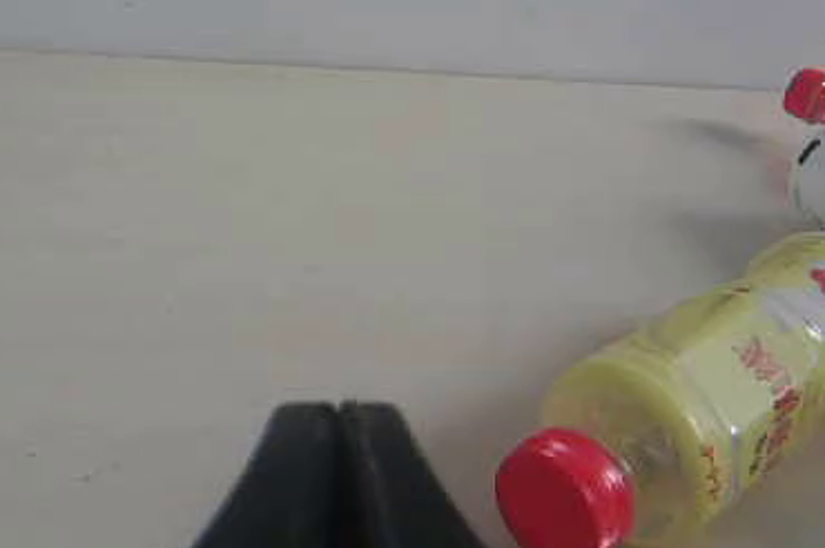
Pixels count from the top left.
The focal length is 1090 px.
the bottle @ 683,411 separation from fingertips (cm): 24.8
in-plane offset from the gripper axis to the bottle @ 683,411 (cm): 10.6 to the right / 11.1 down
